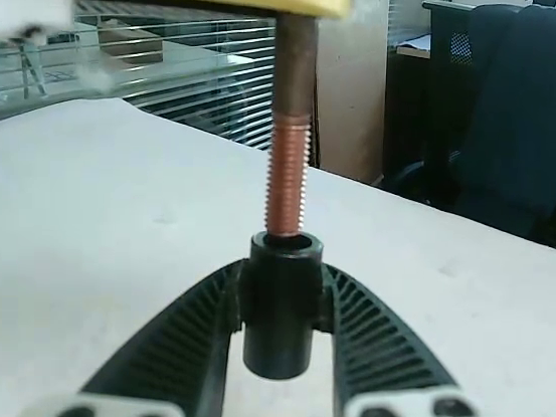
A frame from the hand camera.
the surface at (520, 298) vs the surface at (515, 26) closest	The surface at (520, 298)
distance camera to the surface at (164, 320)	107 millimetres
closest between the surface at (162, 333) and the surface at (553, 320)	The surface at (162, 333)
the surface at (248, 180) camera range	505 millimetres
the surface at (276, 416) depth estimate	251 millimetres
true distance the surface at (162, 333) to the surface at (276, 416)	174 millimetres
